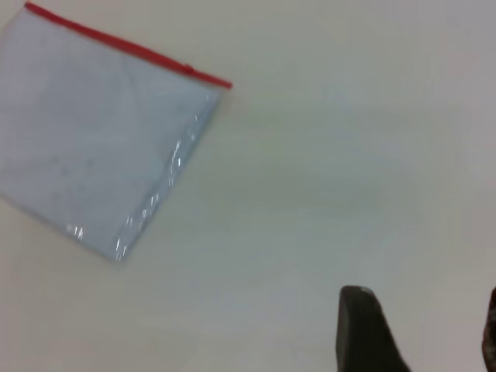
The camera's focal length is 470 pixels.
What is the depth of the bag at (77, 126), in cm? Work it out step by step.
True span ≈ 23.7 cm
Edges: (29, 211), (127, 41)
Span in pixels = √((127 − 29)² + (211 − 41)²) = 196 px
Depth = focal length × true span / span in pixels = 470 × 23.7 / 196 = 56.8 cm
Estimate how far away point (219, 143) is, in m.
0.53
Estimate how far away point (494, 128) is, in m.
0.51
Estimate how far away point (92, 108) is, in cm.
55.9
